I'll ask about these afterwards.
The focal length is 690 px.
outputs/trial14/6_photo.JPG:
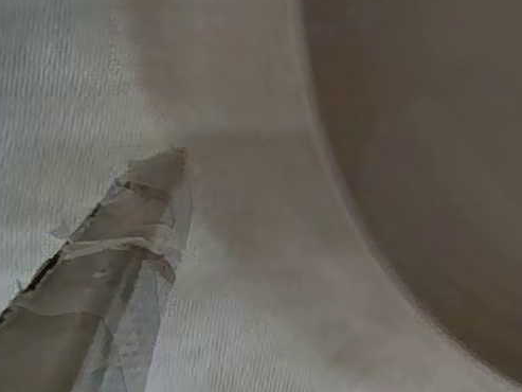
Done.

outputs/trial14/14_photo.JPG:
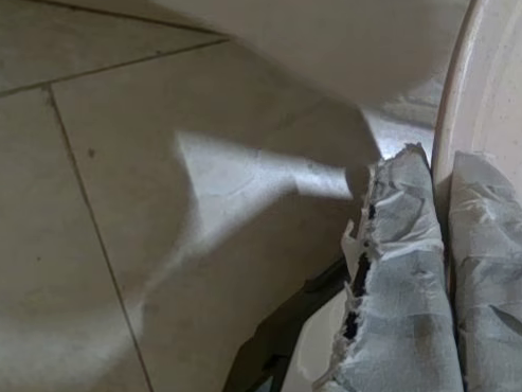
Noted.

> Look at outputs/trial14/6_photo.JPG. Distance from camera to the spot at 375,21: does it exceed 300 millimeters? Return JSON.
{"result": false}
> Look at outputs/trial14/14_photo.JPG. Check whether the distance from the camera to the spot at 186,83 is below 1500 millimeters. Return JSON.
{"result": true}
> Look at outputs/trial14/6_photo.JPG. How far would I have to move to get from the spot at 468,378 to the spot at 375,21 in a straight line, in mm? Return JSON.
{"result_mm": 86}
